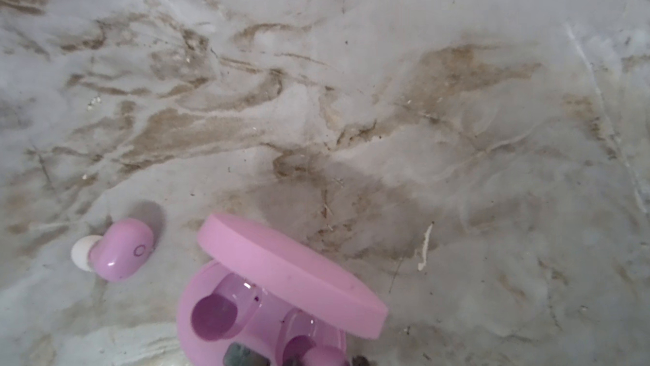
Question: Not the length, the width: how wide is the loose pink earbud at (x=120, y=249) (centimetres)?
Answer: 1.7 centimetres.

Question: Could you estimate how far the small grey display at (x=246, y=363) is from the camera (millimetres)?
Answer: 109 millimetres.

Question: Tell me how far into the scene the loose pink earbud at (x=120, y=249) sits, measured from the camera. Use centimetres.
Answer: 11.3 centimetres.

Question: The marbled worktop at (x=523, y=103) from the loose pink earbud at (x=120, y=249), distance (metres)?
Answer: 0.172 metres.

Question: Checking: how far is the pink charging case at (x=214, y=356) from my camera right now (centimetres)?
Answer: 10.9 centimetres.

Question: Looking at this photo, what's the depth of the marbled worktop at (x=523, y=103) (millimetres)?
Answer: 146 millimetres.

